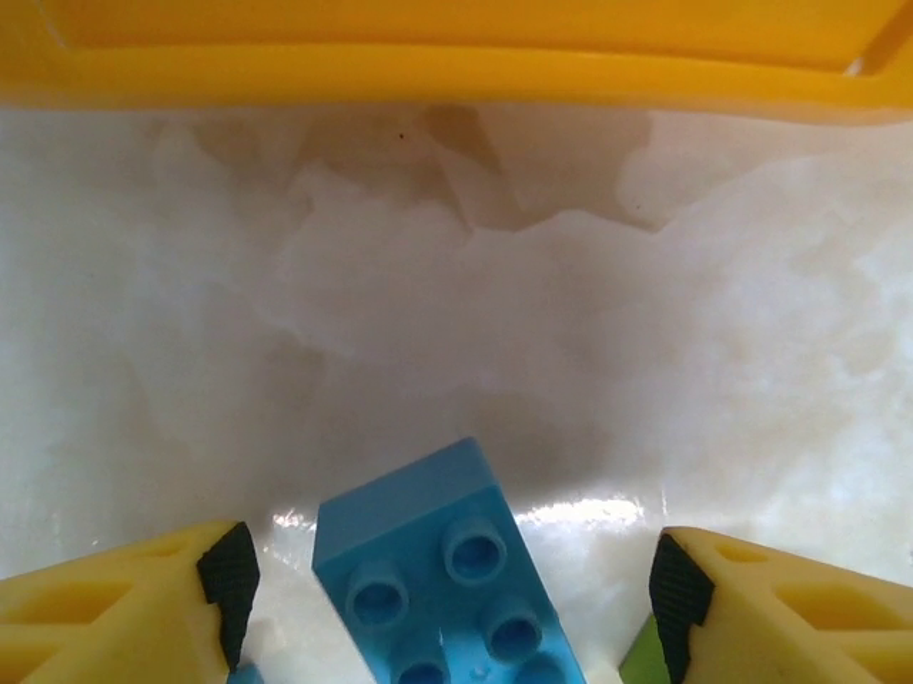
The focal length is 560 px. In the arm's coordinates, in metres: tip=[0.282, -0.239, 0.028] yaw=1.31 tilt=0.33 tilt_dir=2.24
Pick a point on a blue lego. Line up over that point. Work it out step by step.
Blue lego: pixel (422, 566)
Going straight down, the gripper lands at: (451, 551)
Error right in the picture ≈ -0.006 m
Error up in the picture ≈ 0.003 m
Picture right, in the arm's axes = (cos(yaw), sin(yaw)) = (cos(1.31), sin(1.31)) = (0.258, 0.966)
Picture up, in the arm's axes = (-sin(yaw), cos(yaw)) = (-0.966, 0.258)
Move = error right · picture right + error up · picture up = -0.006 · (0.258, 0.966) + 0.003 · (-0.966, 0.258) = (-0.004, -0.005) m
Target = tip + move = (0.282, -0.239) + (-0.004, -0.005) = (0.278, -0.244) m
Distance to move = √((-0.004)² + (-0.005)²) = 0.006 m
Lined up before the move (within 0.02 m)? 0.006 < 0.02, so yes
